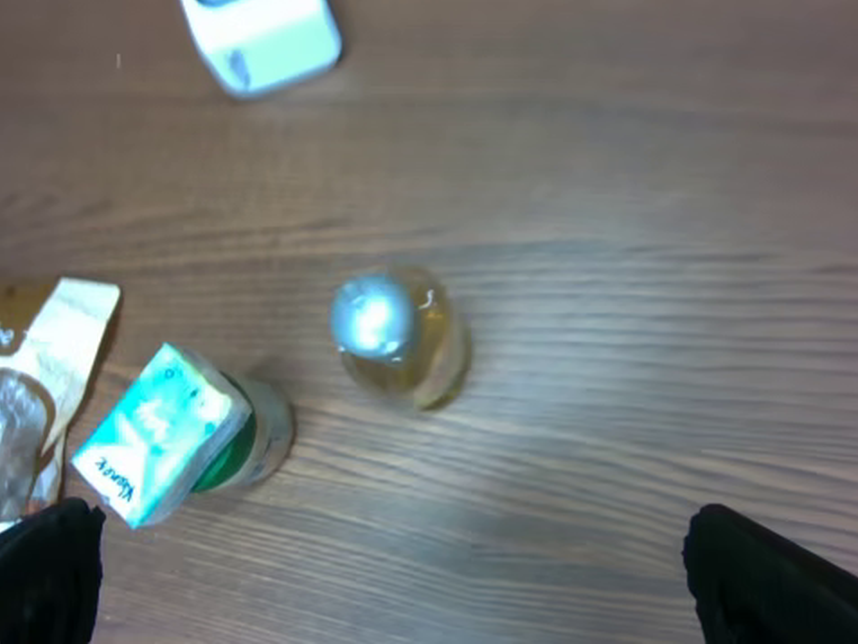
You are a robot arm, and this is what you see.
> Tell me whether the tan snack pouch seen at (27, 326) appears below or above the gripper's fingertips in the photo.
above
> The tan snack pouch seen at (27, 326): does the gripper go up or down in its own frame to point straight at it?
down
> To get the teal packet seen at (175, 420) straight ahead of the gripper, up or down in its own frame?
down
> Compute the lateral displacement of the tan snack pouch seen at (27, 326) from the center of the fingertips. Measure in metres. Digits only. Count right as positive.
-0.257
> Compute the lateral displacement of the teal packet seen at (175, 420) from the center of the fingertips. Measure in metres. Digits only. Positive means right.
-0.111
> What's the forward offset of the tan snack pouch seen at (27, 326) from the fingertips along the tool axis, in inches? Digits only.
10.9
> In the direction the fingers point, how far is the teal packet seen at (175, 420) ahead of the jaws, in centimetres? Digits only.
15.6
